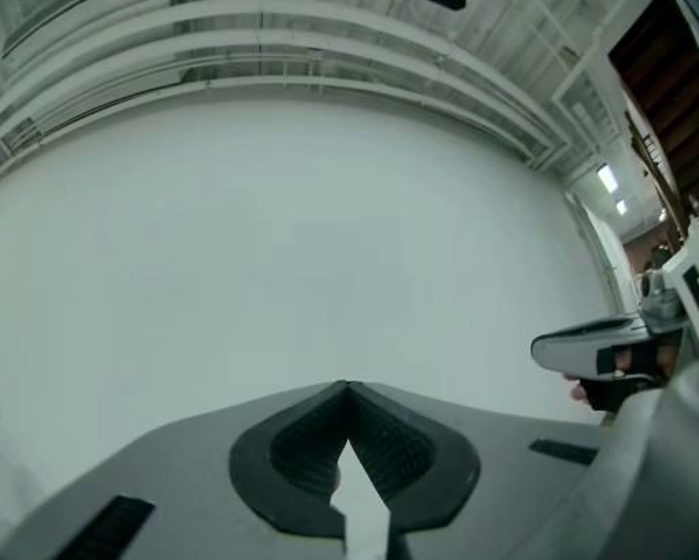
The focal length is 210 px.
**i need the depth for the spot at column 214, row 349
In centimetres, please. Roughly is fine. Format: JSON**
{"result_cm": 43}

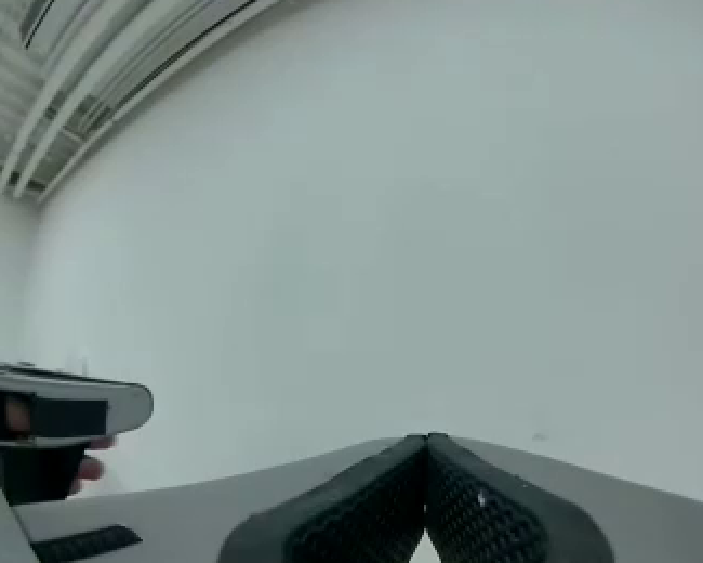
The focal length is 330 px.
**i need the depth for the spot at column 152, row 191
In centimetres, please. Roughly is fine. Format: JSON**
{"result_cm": 120}

